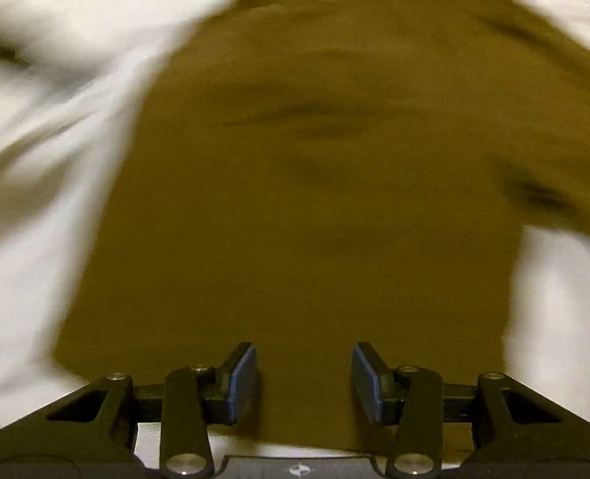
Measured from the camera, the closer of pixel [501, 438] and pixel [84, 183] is pixel [501, 438].
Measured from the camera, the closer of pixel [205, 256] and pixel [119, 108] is pixel [205, 256].
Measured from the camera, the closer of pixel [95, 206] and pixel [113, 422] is pixel [113, 422].
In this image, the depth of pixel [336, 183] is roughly 21.5 centimetres.
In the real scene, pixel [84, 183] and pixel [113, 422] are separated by 23.1 centimetres, point to point.
